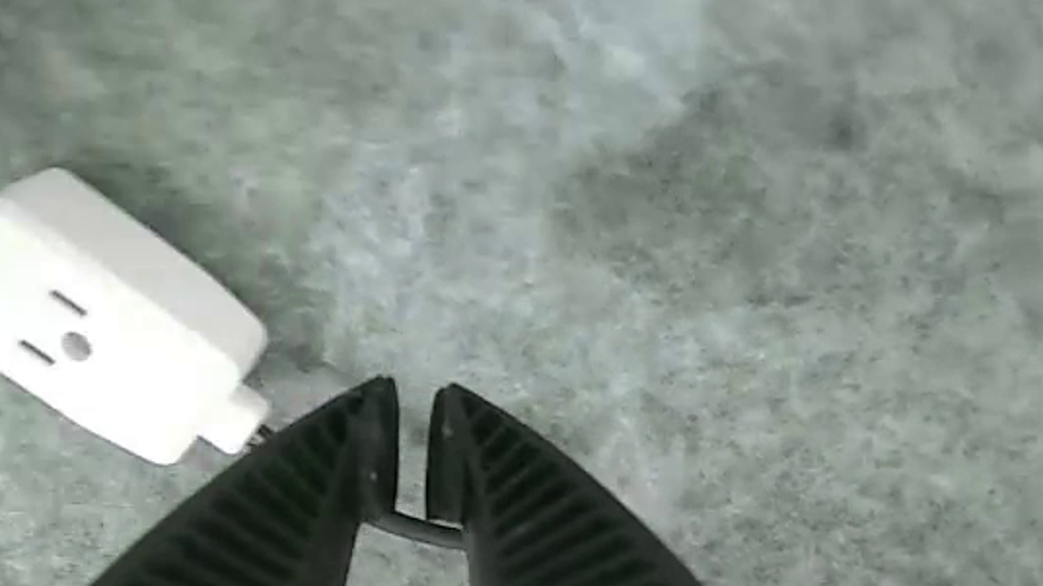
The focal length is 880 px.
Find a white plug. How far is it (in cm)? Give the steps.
Pixel: (59, 289)
Opposite edges: (57, 408), (167, 243)
Apparent span = √((167 - 57)² + (408 - 243)²) = 198 px
Physical span ≈ 3.3 cm
Depth = focal length × physical span / apparent span = 880 × 3.3 / 198 = 14.7 cm
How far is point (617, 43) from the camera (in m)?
0.146
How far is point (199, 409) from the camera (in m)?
0.148
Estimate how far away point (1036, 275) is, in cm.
16.3
